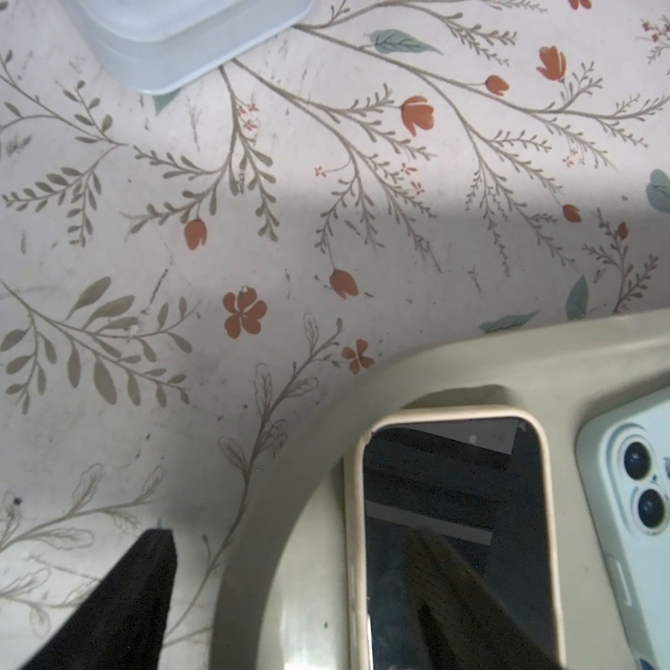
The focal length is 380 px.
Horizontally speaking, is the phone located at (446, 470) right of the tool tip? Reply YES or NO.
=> YES
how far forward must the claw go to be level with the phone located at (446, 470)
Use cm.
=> 3.3
